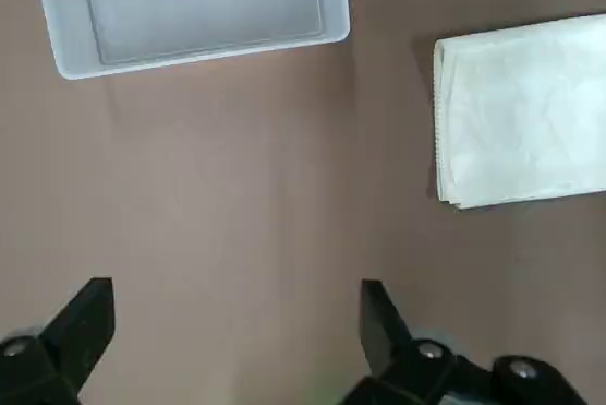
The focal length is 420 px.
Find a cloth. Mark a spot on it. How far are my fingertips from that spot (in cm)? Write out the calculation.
Where the fingertips would meet: at (239, 286), depth: about 15.6 cm
Cloth: at (523, 93), depth: about 56.4 cm
Ahead = object depth - fingertip depth = 56.4 - 15.6 = 40.8 cm
Right of the fingertips: about 36.0 cm
Down from the fingertips: about -12.6 cm
Distance = sqrt(ahead^2 + right^2 + down^2) = sqrt(40.8^2 + 36.0^2 + (-12.6)^2) = 55.9 cm
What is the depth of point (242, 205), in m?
0.600
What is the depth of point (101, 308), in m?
0.132
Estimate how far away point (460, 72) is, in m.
0.558
